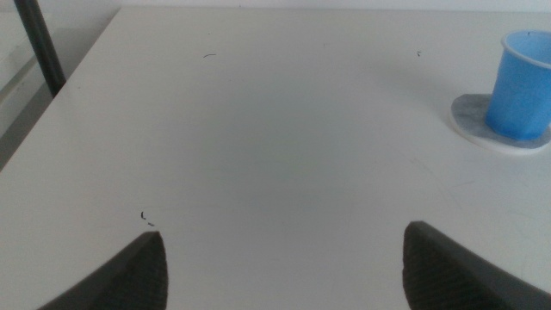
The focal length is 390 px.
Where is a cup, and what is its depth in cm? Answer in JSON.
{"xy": [519, 108], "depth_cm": 31.6}
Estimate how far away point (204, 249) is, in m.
0.25
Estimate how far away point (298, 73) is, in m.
0.43
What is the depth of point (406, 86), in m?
0.41
